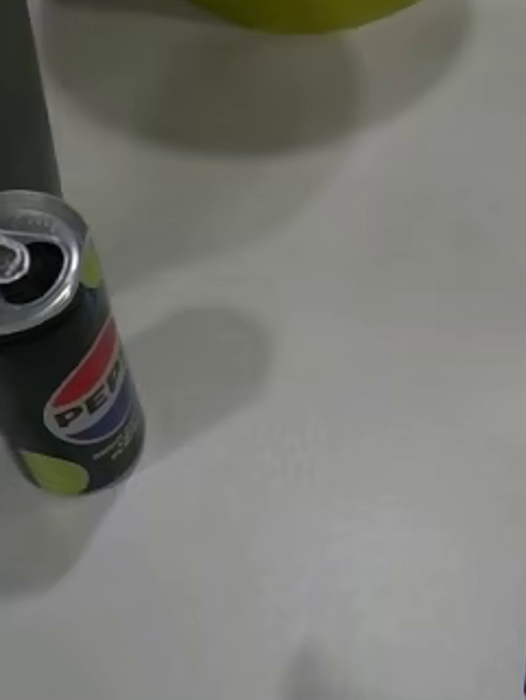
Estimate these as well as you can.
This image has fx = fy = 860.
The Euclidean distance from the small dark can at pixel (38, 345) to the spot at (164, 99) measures 23.2 cm.
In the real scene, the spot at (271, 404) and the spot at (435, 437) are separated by 6.3 cm, point to point.
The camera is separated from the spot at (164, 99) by 43.5 cm.
